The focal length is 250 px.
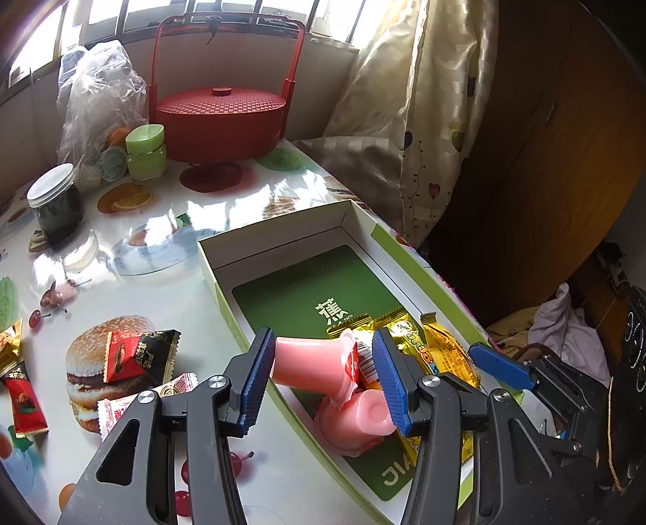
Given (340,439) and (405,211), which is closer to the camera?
(340,439)

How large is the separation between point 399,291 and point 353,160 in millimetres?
408

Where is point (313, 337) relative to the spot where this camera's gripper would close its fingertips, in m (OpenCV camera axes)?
(-0.005, 0.012, 0.041)

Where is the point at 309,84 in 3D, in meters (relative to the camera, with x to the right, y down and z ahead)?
(-0.029, -0.463, 0.487)

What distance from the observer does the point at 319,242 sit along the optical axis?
0.231 metres

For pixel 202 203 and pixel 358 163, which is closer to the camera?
pixel 202 203

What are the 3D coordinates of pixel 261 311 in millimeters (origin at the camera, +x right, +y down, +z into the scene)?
(-43, 29, 173)

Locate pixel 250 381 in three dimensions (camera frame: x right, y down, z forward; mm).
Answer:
(-25, 39, 78)

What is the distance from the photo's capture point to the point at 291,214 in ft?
0.650

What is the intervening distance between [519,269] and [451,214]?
1.046 ft

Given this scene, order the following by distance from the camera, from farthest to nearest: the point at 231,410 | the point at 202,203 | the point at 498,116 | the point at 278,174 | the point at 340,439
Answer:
1. the point at 498,116
2. the point at 278,174
3. the point at 202,203
4. the point at 340,439
5. the point at 231,410

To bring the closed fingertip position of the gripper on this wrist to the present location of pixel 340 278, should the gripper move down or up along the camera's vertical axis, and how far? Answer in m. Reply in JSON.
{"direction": "up", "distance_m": 0.029}

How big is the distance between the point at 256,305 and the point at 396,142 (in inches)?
20.59

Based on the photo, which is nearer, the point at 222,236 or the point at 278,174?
the point at 222,236

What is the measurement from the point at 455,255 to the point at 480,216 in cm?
18.6

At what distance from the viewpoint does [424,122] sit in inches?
18.12

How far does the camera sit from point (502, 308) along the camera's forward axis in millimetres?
742

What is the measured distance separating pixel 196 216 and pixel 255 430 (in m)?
0.199

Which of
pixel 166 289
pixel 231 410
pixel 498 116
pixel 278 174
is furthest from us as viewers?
pixel 498 116

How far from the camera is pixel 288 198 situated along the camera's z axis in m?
0.275

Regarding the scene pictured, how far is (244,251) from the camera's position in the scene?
19.1cm

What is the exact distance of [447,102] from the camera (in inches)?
16.62

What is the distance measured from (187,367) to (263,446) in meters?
0.069

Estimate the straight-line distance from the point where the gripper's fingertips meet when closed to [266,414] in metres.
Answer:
0.062

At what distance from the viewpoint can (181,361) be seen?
5.39 inches

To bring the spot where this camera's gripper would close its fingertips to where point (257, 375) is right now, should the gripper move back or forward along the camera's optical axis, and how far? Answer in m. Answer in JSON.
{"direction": "back", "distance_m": 0.046}

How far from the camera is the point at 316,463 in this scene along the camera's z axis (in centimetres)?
11.8
